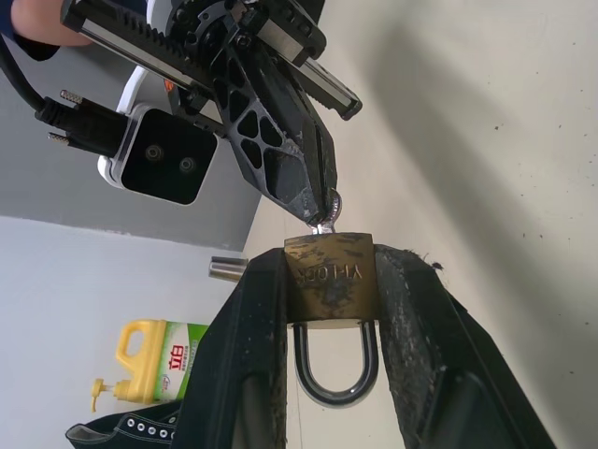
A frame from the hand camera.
(1) Who's closer to the camera, the spot at (525, 20) or the spot at (389, 370)?
Solution: The spot at (389, 370).
(2) How far from the spot at (314, 78) is the spot at (491, 149)?
Solution: 86 millimetres.
(3) depth from camera for the spot at (295, 291)
Solution: 91 millimetres.
(4) What depth would a depth sensor at the camera report for the spot at (491, 149)?
Solution: 165 millimetres.
